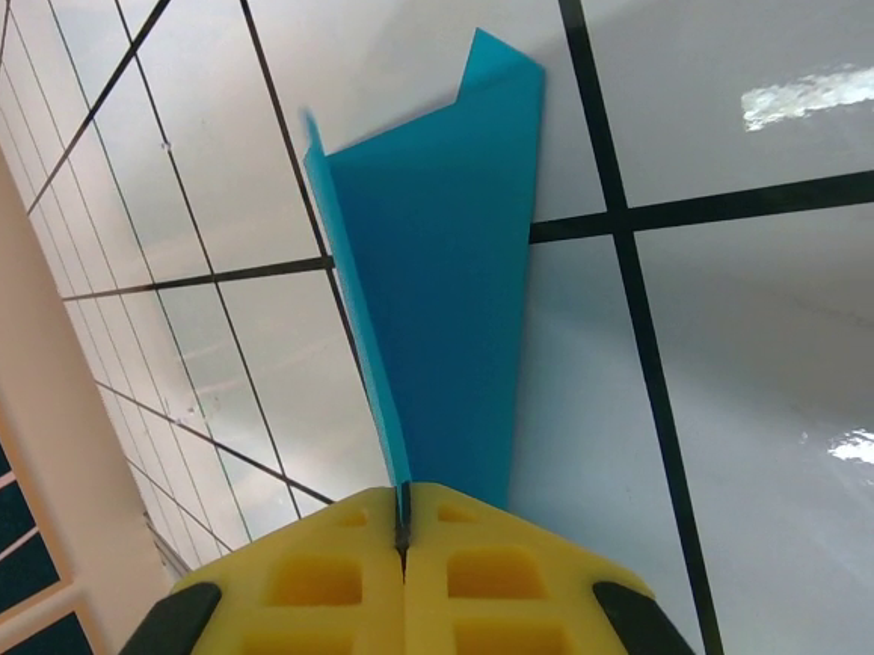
Prompt: Gripper-to-teal paper at <426, 202> alignment offset, please. A rough figure will do.
Response: The offset is 1 cm right and 4 cm up.

Prompt: Robot, how far forward along the gripper's axis is the teal paper at <426, 202> from your fingertips? A rough figure will do.
Response: Close to 5 cm.

